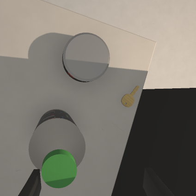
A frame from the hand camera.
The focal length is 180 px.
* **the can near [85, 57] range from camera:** 31 cm
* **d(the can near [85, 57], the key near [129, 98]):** 12 cm
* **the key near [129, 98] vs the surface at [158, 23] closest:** the key near [129, 98]
